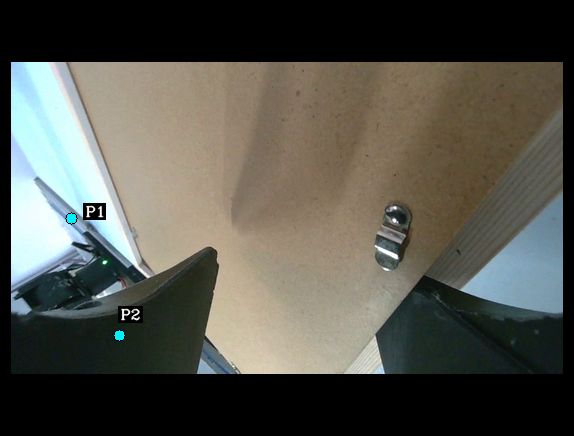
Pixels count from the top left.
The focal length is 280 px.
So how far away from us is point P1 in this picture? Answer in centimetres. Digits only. 64.9
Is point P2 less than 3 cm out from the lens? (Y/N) N
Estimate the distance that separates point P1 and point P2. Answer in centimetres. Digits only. 75.2
